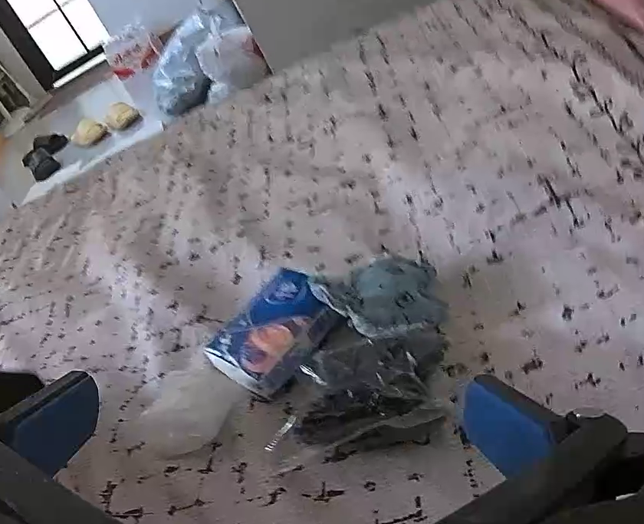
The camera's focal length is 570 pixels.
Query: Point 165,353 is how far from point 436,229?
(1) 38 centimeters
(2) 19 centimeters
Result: 2
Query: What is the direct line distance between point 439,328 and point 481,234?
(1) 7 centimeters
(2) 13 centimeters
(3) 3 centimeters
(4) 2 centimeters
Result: 1
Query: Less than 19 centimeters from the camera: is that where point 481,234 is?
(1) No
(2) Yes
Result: 1
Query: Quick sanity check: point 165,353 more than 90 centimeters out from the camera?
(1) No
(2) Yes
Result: 1
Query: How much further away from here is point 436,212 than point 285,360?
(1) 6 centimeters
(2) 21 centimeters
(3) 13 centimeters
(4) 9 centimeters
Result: 1
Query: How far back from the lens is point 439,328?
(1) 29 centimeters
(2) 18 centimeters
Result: 1
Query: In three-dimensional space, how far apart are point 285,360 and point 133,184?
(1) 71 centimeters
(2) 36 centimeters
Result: 2
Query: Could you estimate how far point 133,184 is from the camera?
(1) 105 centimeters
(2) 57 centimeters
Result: 2
